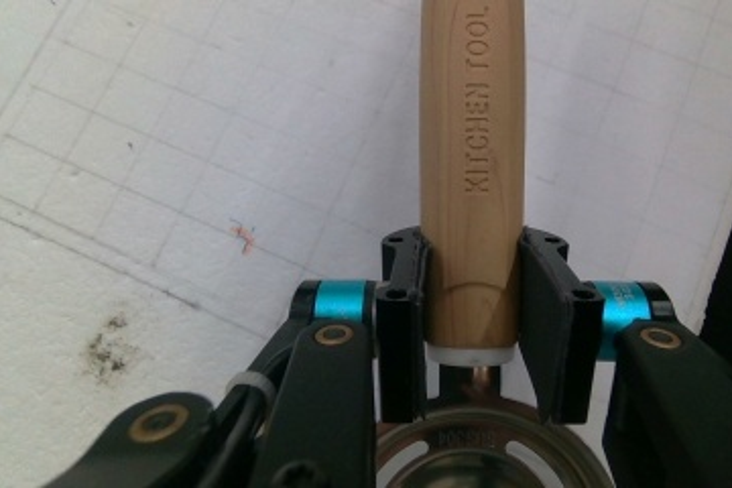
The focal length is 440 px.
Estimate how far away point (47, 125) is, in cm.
15.5
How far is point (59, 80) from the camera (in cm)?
15.8
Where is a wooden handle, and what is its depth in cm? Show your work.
Position in the image: (472, 55)
Endpoints: (421, 174), (523, 174)
Apparent size = 523 − 421 = 102 px
Real size ≈ 2.2 cm
Depth = focal length × real size / apparent size = 440 × 2.2 / 102 = 9.5 cm
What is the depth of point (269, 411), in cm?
6.4
